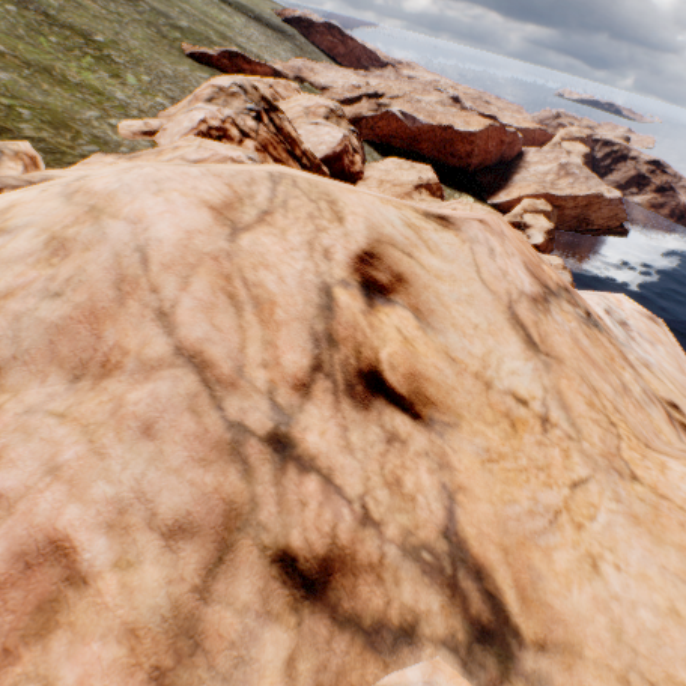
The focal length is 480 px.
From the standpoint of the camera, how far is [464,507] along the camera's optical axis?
13.4 feet

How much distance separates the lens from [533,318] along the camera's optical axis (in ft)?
22.7

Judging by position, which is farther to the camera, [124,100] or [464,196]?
[464,196]

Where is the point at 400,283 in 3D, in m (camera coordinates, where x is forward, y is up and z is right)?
(5.97, 0.76, 0.75)

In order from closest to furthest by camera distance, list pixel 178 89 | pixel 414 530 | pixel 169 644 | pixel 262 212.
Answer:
1. pixel 169 644
2. pixel 414 530
3. pixel 262 212
4. pixel 178 89

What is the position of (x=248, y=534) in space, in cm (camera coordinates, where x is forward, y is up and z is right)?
(333, -123, -59)

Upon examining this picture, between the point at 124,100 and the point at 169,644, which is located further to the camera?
the point at 124,100

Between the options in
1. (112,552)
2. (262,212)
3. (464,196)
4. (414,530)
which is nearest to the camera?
(112,552)

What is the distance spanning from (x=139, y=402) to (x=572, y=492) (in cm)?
412

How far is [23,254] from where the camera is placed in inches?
173

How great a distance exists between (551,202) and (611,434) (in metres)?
76.7

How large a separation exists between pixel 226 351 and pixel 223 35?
87665mm

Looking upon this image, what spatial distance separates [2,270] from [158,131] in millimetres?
42917

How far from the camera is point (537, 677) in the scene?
10.6 ft

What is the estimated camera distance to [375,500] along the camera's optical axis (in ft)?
12.4

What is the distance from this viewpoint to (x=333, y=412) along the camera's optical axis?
428 centimetres

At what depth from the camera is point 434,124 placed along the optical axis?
72.1 m

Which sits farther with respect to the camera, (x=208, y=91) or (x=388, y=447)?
(x=208, y=91)

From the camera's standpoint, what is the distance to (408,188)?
5667 centimetres

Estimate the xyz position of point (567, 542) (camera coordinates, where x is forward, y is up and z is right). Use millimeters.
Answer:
(4272, -1773, 2033)

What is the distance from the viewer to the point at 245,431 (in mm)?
3772

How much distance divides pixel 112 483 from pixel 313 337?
6.83 ft

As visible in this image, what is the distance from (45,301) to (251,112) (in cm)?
4373
